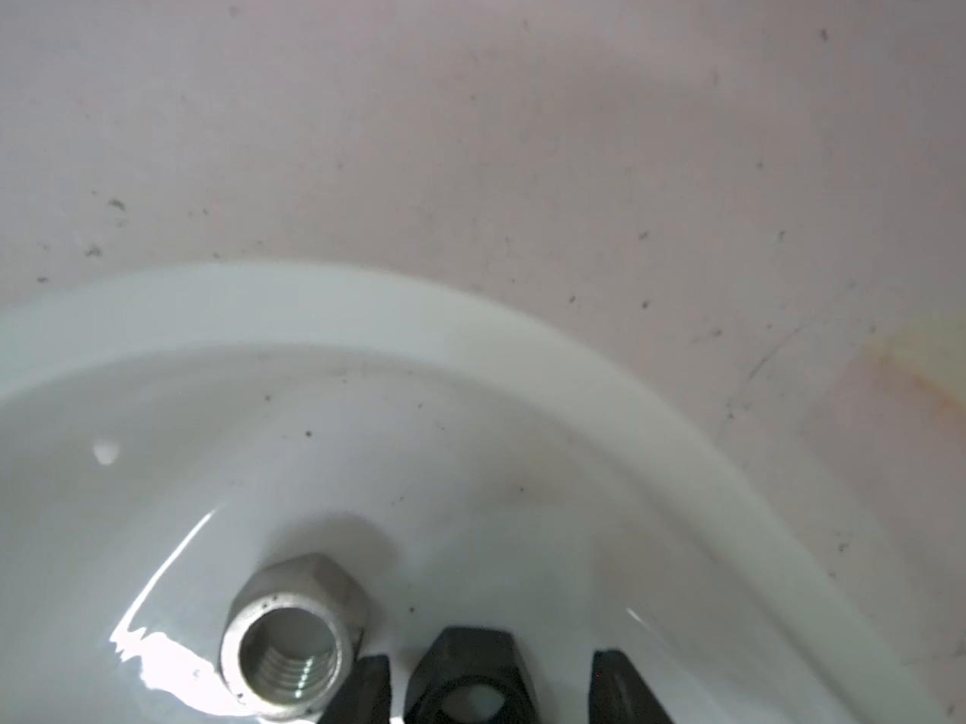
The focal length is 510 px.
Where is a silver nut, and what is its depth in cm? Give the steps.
Position in the image: (297, 613)
Edges: (229, 616), (355, 655)
Apparent span = √((355 - 229)² + (655 - 616)²) = 132 px
Actual span ≈ 2.3 cm
Distance = focal length × actual span / apparent span = 510 × 2.3 / 132 = 8.9 cm
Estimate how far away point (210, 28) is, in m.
0.094
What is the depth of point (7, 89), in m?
0.091
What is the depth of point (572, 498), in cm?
10.3
